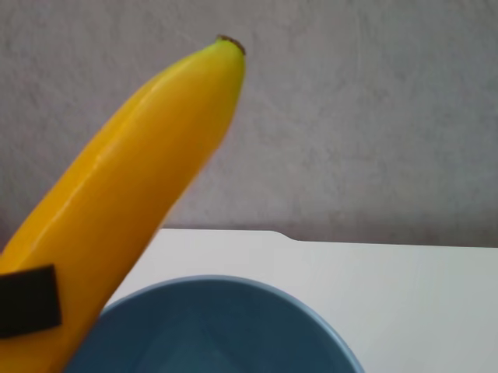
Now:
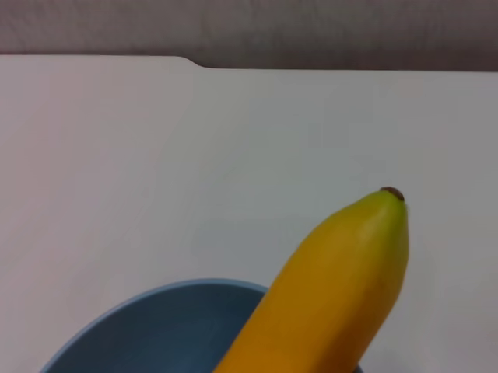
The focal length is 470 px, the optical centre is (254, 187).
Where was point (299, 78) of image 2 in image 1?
[384, 250]
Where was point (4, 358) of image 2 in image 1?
out of view
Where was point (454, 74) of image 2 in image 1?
out of view
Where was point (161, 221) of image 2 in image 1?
out of view
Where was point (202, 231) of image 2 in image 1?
out of view
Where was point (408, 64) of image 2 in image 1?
[485, 239]
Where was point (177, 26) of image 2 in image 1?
[272, 206]
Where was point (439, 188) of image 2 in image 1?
out of view
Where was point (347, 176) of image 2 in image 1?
[444, 340]
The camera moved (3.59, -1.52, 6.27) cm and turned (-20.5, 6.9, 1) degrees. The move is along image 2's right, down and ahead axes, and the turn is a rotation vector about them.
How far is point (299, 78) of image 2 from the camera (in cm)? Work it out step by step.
In image 1: (384, 250)
Lens distortion: small
Corrected for the turn = (384, 250) rotated by (20.5, -6.9, -1) degrees = (325, 78)
Shift in x = 325 - 299 = 26 px
Pixels from centre = 325 - 254 = 71 px
Depth = (focal length * move right - pixels from centre * move ahead) / shift = (470 * 3.59 - 71 * 6.27) / 26 = (1687.3 - 445.17) / 26 = 1242.13 / 26 = 47.8 cm
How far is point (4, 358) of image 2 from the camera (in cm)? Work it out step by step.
In image 1: out of view, so can't triangulate
Depth by eye ~ 31.7 cm
